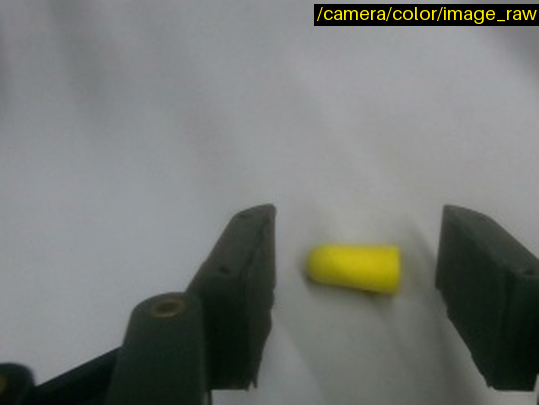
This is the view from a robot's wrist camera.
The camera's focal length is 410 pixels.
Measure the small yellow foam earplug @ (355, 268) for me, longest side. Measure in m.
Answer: 0.025 meters end to end.
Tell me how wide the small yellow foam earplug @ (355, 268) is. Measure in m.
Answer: 0.011 meters wide.
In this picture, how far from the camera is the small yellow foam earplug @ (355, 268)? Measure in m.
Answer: Close to 0.102 meters.
